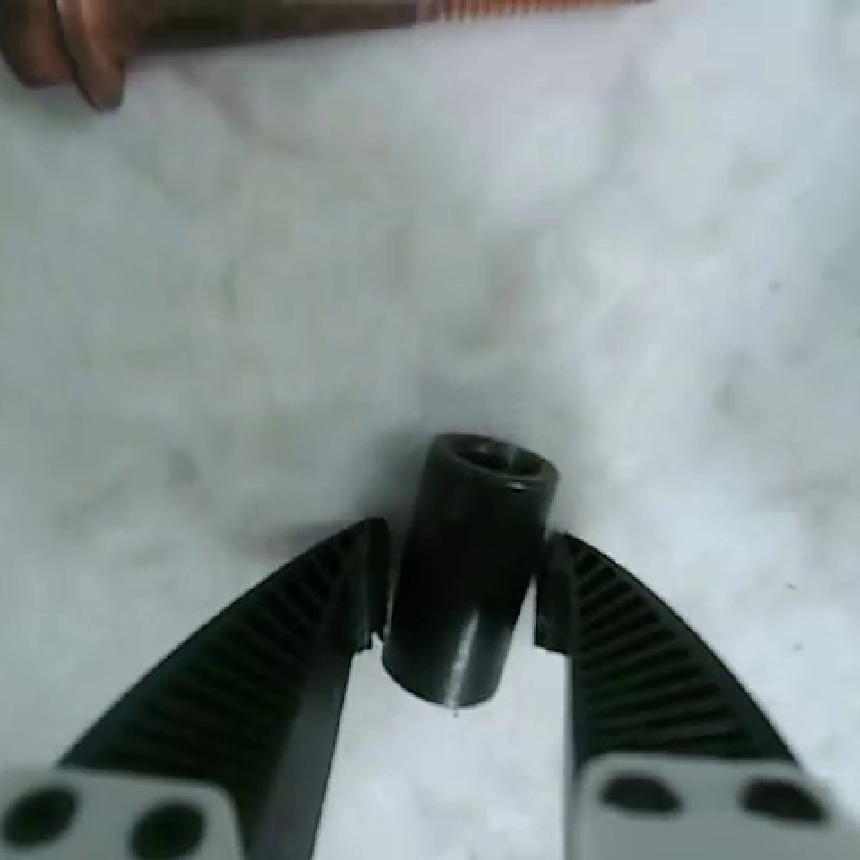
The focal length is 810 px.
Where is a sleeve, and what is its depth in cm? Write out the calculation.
Position in the image: (468, 556)
Edge pixels: (433, 701), (504, 440)
Size in the image = √((504 − 433)² + (701 − 440)²) = 270 px
Actual size ≈ 4.1 cm
Depth = focal length × actual size / size in the image = 810 × 4.1 / 270 = 12.3 cm
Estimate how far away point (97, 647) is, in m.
0.136
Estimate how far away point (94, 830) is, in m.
0.073
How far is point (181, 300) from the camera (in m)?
0.117
